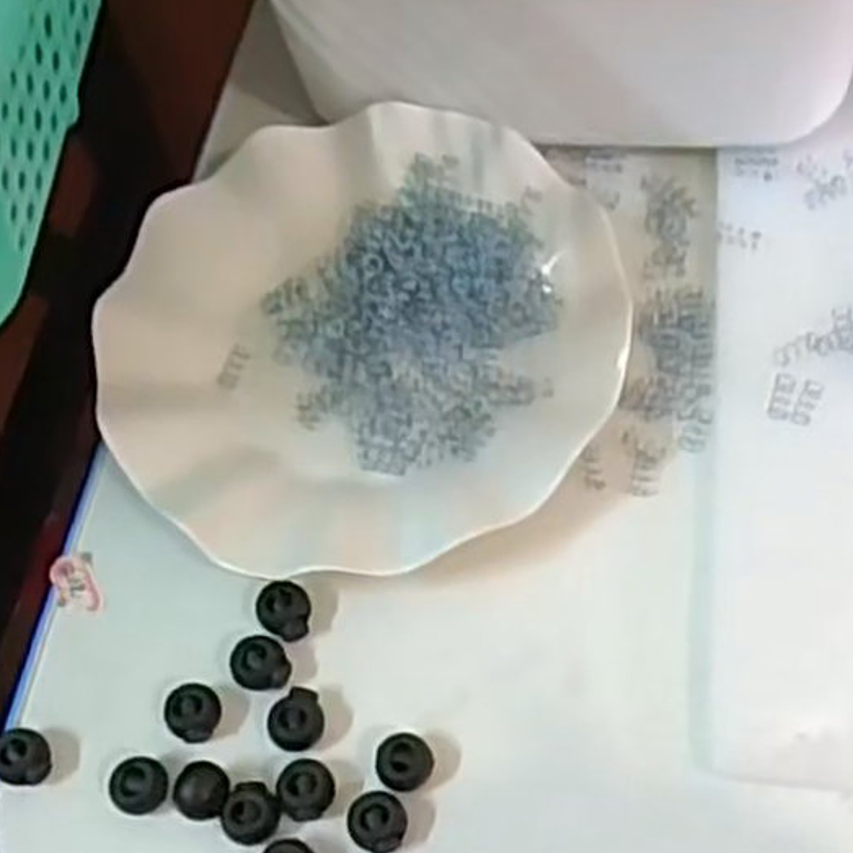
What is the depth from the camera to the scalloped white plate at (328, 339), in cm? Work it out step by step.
Edge pixels: (91, 332), (633, 332)
True size across the view ≈ 19.1 cm
Apparent size = 633 - 91 = 542 px
Focal length ≈ 1220 px
Depth = focal length · true size / apparent size = 1220 · 19.1 / 542 = 43.0 cm
